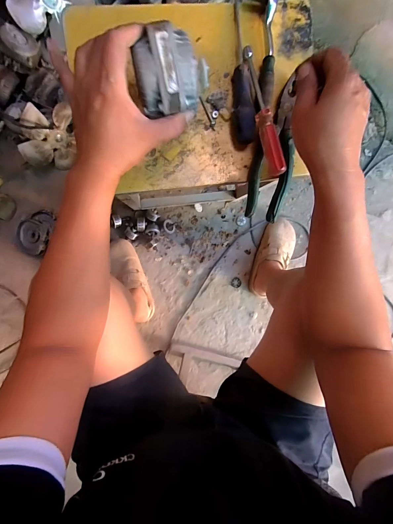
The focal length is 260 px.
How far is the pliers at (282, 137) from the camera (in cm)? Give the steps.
Opposite edges: (265, 59), (247, 218)
Actual size across the line of sight ≈ 22.4 cm
Apparent size = √((265 − 247)² + (218 − 59)²) = 160 px
Depth = focal length × actual size ÷ apparent size = 260 × 22.4 ÷ 160 = 36.4 cm
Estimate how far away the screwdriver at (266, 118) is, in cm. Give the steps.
Opposite edges: (244, 47), (279, 175)
Actual size across the line of sight ≈ 17.7 cm
Apparent size = √((279 − 244)² + (175 − 47)²) = 133 px
Depth = focal length × actual size ÷ apparent size = 260 × 17.7 ÷ 133 = 34.6 cm
